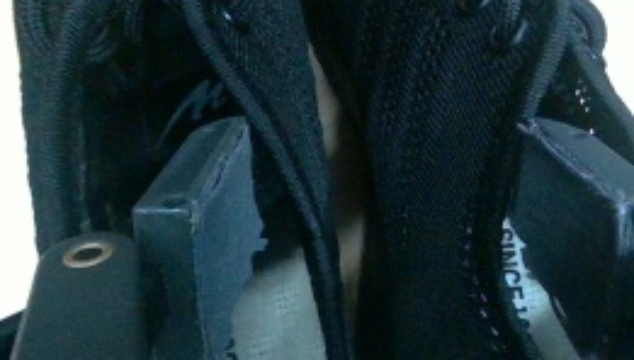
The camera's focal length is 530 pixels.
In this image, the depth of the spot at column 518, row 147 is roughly 0.10m.
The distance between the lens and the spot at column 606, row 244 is 0.07m.
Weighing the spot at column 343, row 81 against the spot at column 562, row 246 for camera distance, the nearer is the spot at column 562, row 246.
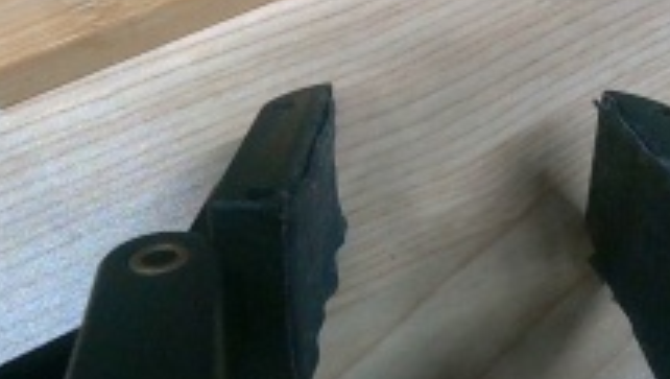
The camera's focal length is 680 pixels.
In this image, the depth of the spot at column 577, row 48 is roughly 0.12m.
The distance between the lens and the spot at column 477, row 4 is 0.13m.
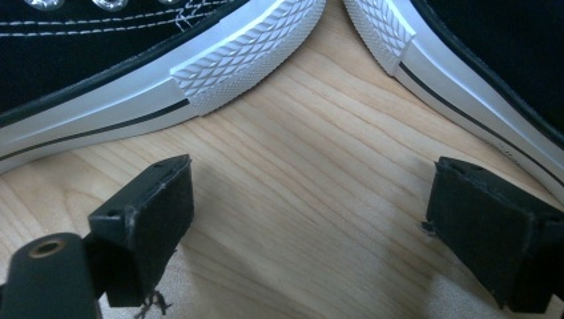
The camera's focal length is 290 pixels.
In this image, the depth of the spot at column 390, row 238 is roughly 0.10m.
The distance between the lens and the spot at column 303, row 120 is 0.12m.
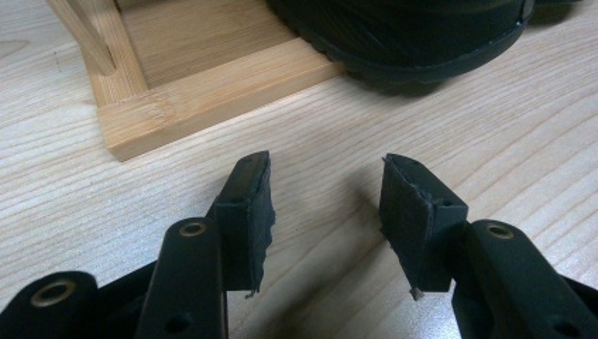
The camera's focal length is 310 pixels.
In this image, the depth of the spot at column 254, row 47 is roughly 0.14m.
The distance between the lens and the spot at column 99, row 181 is 0.11m.
